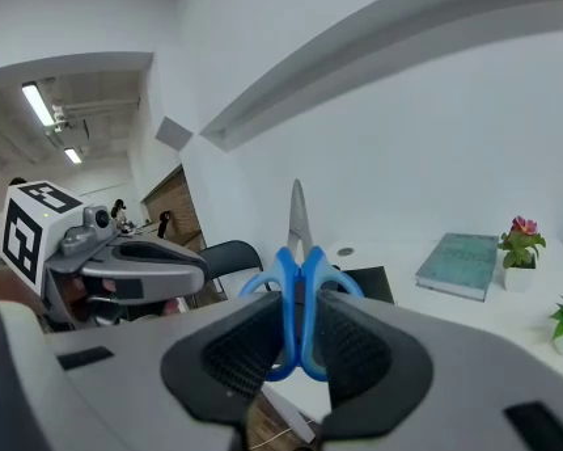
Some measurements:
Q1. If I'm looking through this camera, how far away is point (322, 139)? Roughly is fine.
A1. 27in

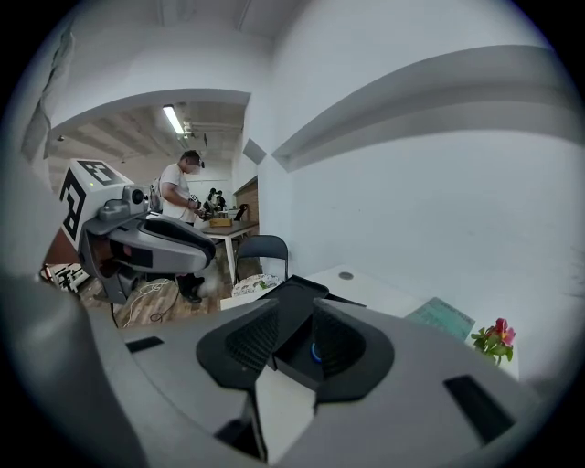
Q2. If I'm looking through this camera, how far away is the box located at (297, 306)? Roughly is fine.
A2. 13in

